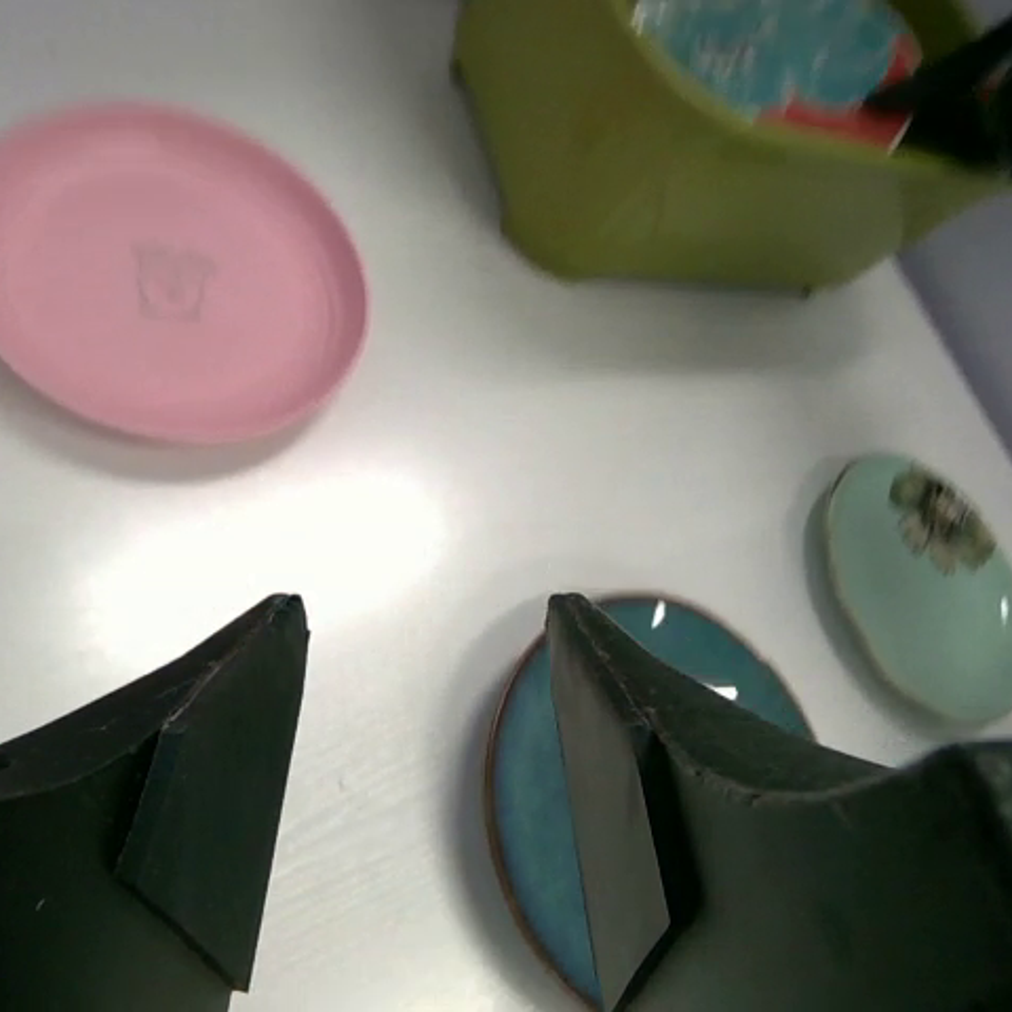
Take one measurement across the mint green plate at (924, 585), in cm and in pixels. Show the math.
Actual size ≈ 19.5 cm
Opposite edges: (852, 464), (1002, 716)
Apparent size = √((1002 - 852)² + (716 - 464)²) = 293 px
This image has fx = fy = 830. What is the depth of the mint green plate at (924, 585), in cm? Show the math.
Depth = focal length × actual size / apparent size = 830 × 19.5 / 293 = 55.2 cm
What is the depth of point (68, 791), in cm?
6.2
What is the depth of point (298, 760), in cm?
36.2
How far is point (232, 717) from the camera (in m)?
0.103
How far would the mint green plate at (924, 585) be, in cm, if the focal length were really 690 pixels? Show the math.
Depth = focal length × actual size / apparent size = 690 × 19.5 / 293 = 45.9 cm
